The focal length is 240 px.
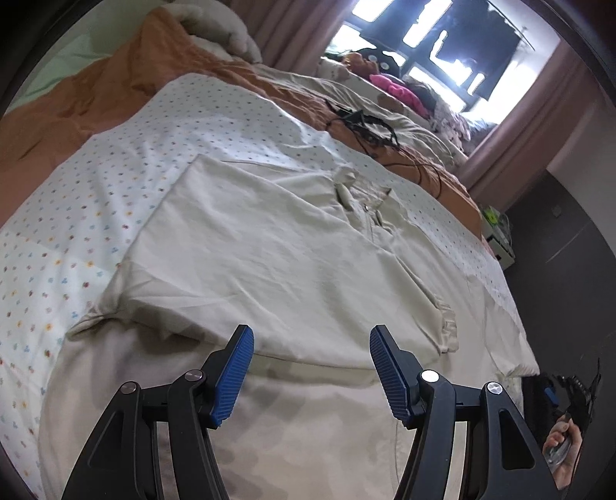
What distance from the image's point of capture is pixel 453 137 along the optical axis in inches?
52.17

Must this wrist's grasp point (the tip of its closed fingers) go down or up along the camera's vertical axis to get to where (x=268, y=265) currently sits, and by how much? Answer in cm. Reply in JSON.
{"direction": "up", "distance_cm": 3.6}

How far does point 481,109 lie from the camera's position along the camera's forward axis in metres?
1.428

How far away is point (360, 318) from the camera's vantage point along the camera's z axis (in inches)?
11.31

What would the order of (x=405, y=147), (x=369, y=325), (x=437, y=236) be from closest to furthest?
(x=369, y=325)
(x=437, y=236)
(x=405, y=147)

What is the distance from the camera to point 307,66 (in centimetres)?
96.1

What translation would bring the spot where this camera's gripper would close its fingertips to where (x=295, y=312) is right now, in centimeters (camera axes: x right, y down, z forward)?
(-1.4, 1.5, 12.3)

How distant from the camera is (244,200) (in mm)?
317

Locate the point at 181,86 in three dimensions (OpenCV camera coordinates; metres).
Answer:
(-0.311, -0.438, 0.386)

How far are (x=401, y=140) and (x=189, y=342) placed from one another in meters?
0.935

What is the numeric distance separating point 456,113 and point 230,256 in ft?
6.431

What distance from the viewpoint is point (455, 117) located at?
122.3 centimetres

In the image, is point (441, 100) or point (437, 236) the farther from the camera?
point (441, 100)

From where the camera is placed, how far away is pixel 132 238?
215 millimetres

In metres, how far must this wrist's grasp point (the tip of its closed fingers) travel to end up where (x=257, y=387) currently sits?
0.098

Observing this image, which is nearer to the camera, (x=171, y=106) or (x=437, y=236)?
(x=171, y=106)

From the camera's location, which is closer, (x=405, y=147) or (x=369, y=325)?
(x=369, y=325)

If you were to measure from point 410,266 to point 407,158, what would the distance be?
1.269 ft

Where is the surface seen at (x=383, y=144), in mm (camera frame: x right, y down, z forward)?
(210, -343, 582)

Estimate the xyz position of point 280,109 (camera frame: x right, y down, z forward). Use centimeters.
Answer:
(-6.9, -38.4, 48.2)

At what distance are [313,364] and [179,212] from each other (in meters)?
0.232

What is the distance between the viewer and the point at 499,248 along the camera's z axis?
123.4 cm

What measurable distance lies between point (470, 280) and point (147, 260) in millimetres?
662

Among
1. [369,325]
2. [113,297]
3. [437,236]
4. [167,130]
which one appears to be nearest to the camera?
[113,297]

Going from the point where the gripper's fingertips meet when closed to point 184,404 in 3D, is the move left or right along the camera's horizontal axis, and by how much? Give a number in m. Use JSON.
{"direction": "left", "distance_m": 0.040}

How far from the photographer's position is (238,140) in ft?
1.395

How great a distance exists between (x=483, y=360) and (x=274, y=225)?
1.535ft
